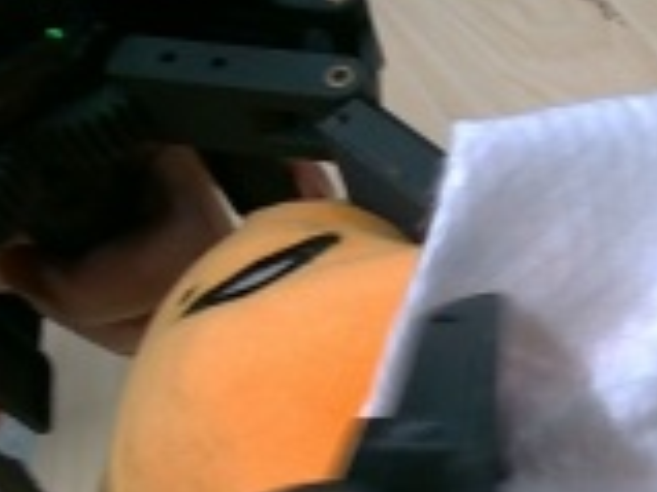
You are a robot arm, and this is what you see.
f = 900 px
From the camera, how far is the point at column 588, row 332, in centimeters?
9.7
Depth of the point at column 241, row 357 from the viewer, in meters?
0.115
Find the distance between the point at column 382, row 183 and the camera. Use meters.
0.156
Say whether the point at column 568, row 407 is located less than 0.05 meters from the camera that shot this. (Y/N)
N
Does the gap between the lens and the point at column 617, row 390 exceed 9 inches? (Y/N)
N
